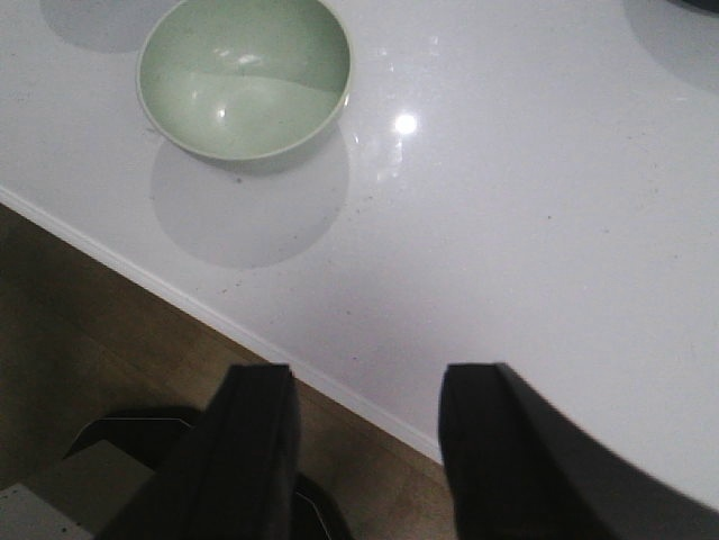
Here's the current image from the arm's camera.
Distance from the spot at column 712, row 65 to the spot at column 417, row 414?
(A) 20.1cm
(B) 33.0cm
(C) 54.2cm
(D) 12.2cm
(B) 33.0cm
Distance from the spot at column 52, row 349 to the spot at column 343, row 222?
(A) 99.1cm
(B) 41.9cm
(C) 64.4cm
(A) 99.1cm
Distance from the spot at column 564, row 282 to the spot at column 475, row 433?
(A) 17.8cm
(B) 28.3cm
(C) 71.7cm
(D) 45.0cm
(B) 28.3cm
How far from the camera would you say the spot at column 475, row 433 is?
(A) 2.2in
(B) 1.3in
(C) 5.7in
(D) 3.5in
(D) 3.5in
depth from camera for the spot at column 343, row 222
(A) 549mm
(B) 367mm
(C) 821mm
(B) 367mm
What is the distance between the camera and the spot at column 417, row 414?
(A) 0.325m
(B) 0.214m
(A) 0.325m
